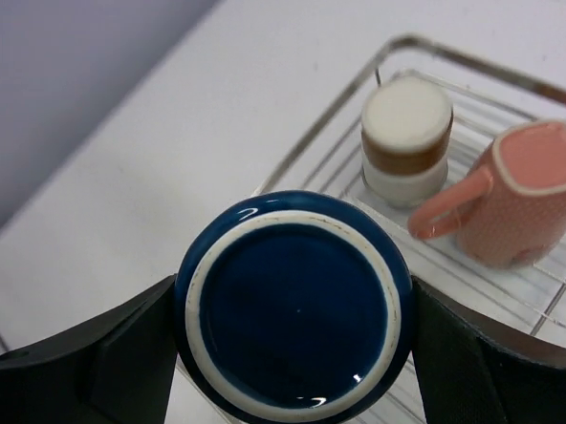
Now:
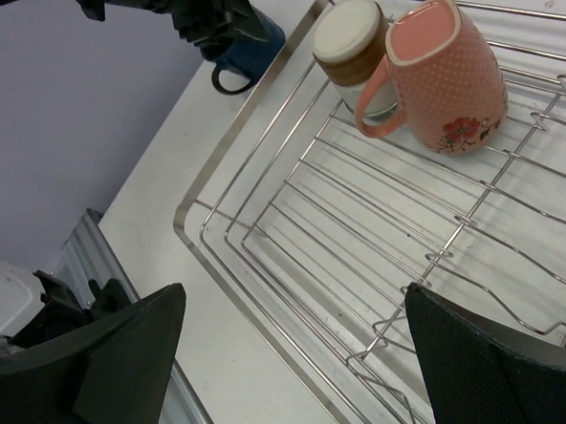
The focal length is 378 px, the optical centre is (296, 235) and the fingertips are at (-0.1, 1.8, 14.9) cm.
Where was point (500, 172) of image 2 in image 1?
[554, 300]
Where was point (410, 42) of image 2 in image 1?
[528, 168]
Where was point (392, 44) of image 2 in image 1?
[504, 163]
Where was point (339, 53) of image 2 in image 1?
[406, 144]
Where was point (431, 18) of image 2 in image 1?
[552, 148]
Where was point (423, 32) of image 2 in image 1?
[543, 161]
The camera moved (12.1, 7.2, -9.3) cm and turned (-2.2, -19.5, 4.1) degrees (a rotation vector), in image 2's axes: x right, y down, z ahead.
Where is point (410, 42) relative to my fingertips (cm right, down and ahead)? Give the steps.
In image 1: (528, 168)
Lens distortion: small
Corrected for the turn = (528, 168) rotated by (2.2, 19.5, -4.1) degrees = (758, 98)
Parallax in x = 758 − 410 = 348 px
Pixels from centre = 758 − 296 = 462 px
Depth = (focal length × move right − pixels from centre × move ahead) / parallax = (378 × 12.1 − 462 × (-9.3)) / 348 = (4573.8 − (-4296.6)) / 348 = 8870.4 / 348 = 25.5 cm
Right of the camera ≈ 7.8 cm
Down from the camera ≈ -13.2 cm
From the fingertips = (right, down, depth) − fingertips = (7.8, -13.2, 25.5) − (-0.1, 1.8, 14.9) = (7.9, -15.0, 10.6) cm
Is that point where the fingertips would close? no
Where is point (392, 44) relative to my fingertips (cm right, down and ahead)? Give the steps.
In image 1: (504, 163)
Lens distortion: small
Corrected for the turn = (504, 163) rotated by (2.2, 19.5, -4.1) degrees = (715, 97)
Parallax in x = 715 − 392 = 323 px
Pixels from centre = 715 − 296 = 419 px
Depth = (focal length × move right − pixels from centre × move ahead) / parallax = (378 × 12.1 − 419 × (-9.3)) / 323 = (4573.8 − (-3896.7)) / 323 = 8470.5 / 323 = 26.2 cm
Right of the camera ≈ 6.7 cm
Down from the camera ≈ -13.4 cm
From the fingertips = (right, down, depth) − fingertips = (6.7, -13.4, 26.2) − (-0.1, 1.8, 14.9) = (6.8, -15.2, 11.3) cm
Is that point where the fingertips would close? no
